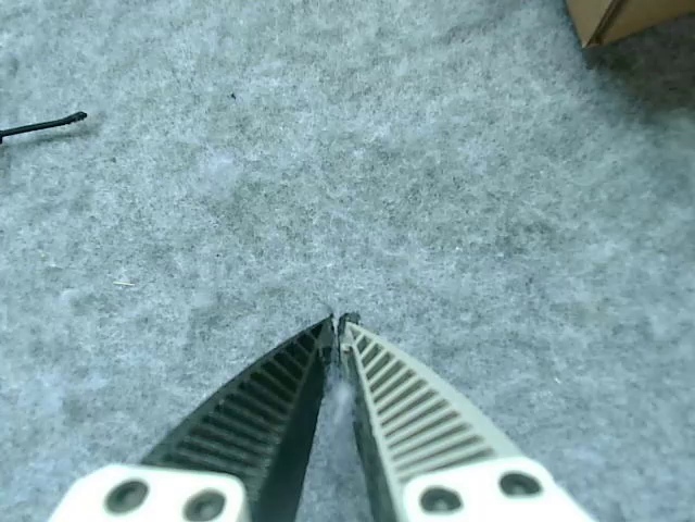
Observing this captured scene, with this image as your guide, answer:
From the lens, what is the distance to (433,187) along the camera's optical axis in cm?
13.5

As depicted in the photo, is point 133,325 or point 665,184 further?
point 133,325

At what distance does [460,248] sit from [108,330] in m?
0.108

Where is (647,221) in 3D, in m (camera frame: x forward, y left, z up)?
(0.124, -0.076, 0.010)

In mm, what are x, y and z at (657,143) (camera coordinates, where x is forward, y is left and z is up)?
(125, -79, 30)

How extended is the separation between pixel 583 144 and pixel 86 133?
14.7 cm

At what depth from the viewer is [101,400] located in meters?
0.149

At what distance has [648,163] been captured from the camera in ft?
0.410

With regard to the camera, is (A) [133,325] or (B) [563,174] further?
(A) [133,325]

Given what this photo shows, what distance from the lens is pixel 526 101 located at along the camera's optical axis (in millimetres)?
131

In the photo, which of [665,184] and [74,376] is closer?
[665,184]

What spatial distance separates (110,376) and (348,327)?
7.8cm

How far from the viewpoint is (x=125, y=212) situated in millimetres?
152

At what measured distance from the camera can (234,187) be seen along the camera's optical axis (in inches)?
5.72

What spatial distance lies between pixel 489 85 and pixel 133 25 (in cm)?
11.1

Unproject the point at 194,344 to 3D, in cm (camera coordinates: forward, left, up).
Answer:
(14.5, 4.5, -2.5)

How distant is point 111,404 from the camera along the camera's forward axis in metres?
0.149

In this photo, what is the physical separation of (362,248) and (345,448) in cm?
5.4

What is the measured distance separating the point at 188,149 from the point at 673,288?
13.8 cm

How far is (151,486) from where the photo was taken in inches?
2.83

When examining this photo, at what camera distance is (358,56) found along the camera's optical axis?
0.461 feet
